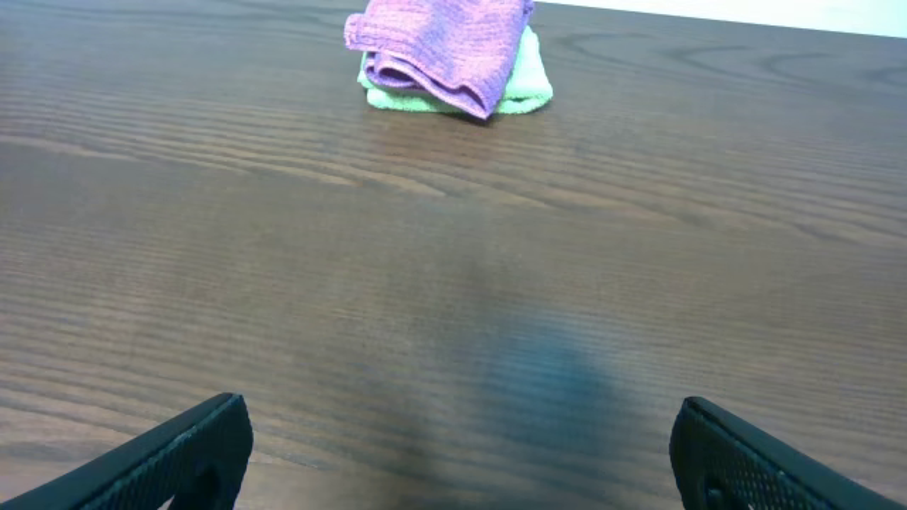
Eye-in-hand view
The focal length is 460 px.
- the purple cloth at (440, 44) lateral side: Left
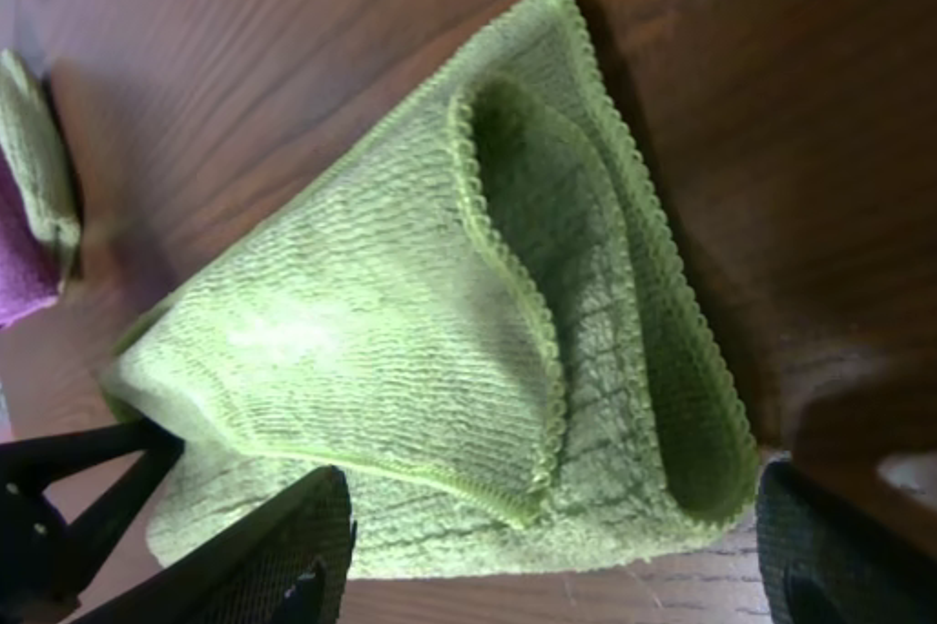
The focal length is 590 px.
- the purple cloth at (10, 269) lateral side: Left
